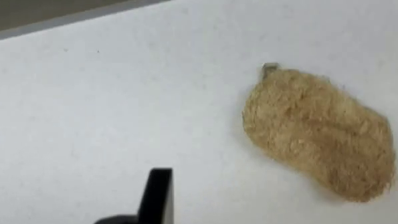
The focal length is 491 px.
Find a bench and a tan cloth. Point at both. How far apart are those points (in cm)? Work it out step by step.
Bench: pixel (52, 125), depth: about 39.0 cm
Tan cloth: pixel (320, 135), depth: about 37.1 cm
Difference across the image: about 20.9 cm
Depth difference = 39.0 - 37.1 = 1.9 cm
Distance = sqrt(difference across the image^2 + depth difference^2) = sqrt(20.9^2 + 1.9^2) = 21.0 cm
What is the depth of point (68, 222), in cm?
43.3
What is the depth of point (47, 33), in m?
0.357
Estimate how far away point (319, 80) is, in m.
0.355
